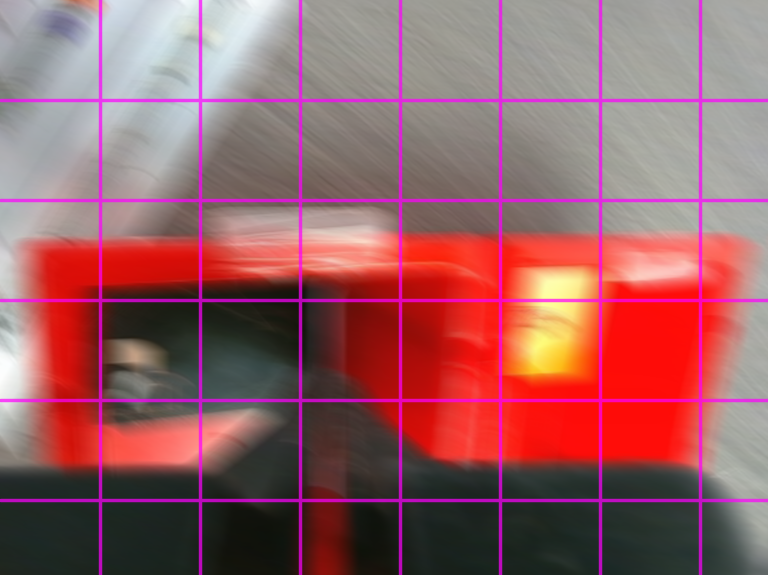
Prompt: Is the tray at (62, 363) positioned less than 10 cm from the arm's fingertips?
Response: yes

